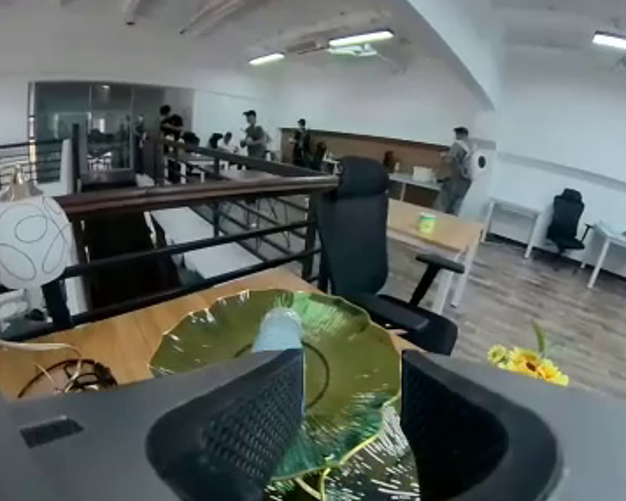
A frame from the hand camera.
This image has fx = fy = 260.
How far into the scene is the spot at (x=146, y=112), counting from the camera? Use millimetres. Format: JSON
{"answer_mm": 4510}
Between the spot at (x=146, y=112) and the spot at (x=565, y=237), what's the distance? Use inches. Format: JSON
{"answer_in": 302.8}
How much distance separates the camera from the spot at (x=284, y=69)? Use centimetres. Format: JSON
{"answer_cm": 528.4}
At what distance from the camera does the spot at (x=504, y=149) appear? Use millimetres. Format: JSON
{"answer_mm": 3326}
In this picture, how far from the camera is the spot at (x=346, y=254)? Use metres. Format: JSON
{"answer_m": 1.076}
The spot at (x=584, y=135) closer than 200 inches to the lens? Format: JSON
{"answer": true}
